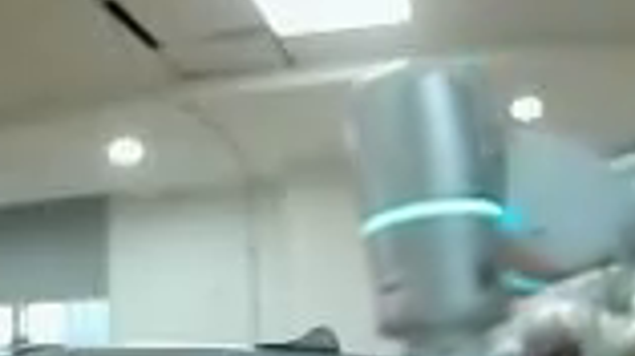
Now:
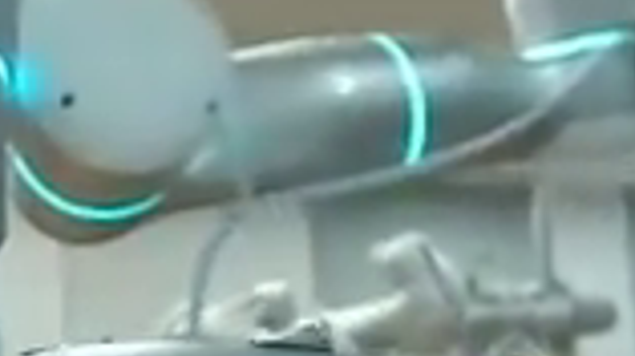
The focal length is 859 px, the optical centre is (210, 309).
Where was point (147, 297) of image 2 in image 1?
hidden
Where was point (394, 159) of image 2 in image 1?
out of view
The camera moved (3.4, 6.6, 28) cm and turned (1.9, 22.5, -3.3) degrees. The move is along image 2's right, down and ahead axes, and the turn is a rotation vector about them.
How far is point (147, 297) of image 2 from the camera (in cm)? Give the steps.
Same point in image 1: hidden, so can't triangulate
Depth ≈ 493.1 cm
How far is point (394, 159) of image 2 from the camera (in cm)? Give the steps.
Same point in image 1: out of view, so can't triangulate
Depth ≈ 50.7 cm
